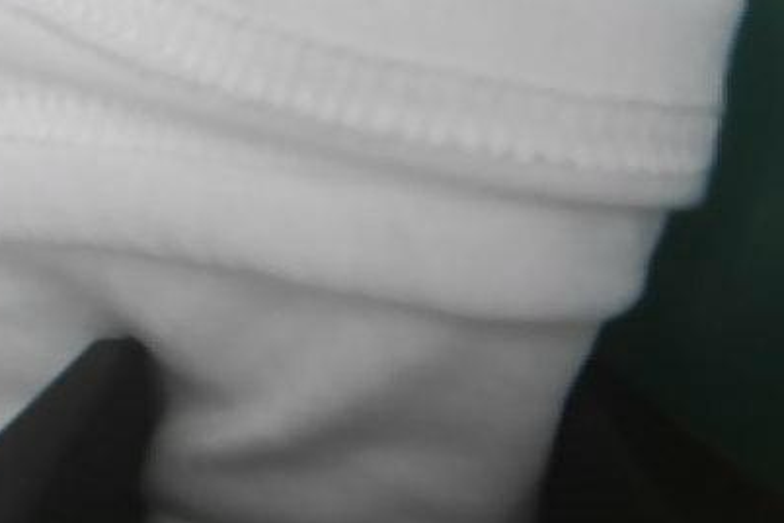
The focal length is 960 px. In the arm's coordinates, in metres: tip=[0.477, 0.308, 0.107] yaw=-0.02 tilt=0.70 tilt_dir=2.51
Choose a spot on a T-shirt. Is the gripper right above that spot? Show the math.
T-shirt: at (275, 22)
Spot straight below the gripper: (324, 405)
Gap right in the image ≈ 0.014 m (as if seen from straight overhead; perspective puts the point's pixel left of the landing spot)
Gap up in the image ≈ 0.043 m
Image right, in the arm's axes = (cos(yaw), sin(yaw)) = (cos(-0.02), sin(-0.02)) = (1.000, -0.020)
Image up, in the arm's axes = (-sin(yaw), cos(yaw)) = (0.020, 1.000)
Move = gap right · image right + gap up · image up = 0.014 · (1.000, -0.020) + 0.043 · (0.020, 1.000) = (0.015, 0.043) m
Goal = tip + move = (0.477, 0.308) + (0.015, 0.043) = (0.492, 0.351) m
Distance to move = √(0.015² + 0.043²) = 0.046 m
Lined up (within 0.02 m)? 0.046 ≥ 0.02, so no
